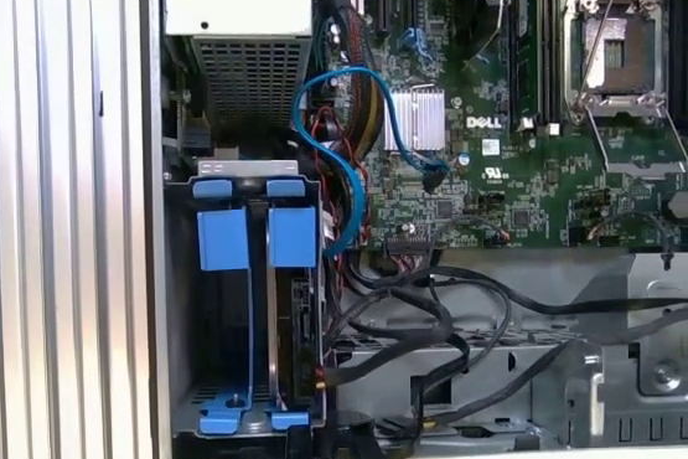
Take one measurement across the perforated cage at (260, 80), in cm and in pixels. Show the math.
Real size ≈ 4.8 cm
Opposite edges: (208, 81), (302, 80)
Apparent size = √((302 − 208)² + (81 − 80)²) = 94 px
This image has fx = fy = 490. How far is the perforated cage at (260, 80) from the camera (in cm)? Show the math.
Depth = focal length × real size ÷ apparent size = 490 × 4.8 ÷ 94 = 25.0 cm
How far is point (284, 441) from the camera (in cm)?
22.1
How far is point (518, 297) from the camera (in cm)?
36.8
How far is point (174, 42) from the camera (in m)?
0.210
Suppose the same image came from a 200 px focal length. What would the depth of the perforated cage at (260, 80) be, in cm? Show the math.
Depth = focal length × real size ÷ apparent size = 200 × 4.8 ÷ 94 = 10.2 cm
